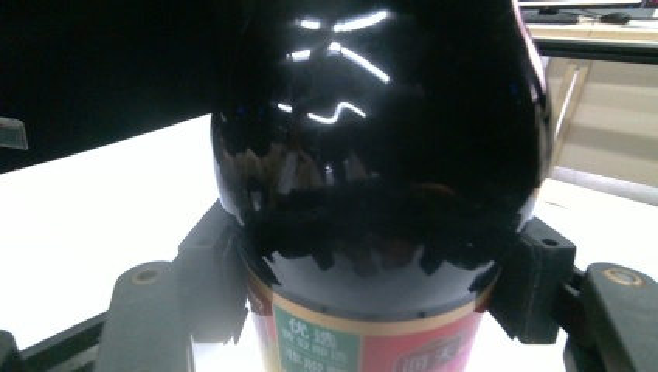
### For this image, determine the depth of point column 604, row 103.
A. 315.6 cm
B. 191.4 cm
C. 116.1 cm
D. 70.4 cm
C

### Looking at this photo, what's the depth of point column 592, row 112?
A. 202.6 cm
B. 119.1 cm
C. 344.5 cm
B

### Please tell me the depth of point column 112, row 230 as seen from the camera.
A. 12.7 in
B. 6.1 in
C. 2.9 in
A

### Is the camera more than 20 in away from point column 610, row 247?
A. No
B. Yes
A

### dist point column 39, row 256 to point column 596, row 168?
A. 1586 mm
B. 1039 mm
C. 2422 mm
A

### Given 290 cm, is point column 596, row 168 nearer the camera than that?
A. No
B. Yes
B

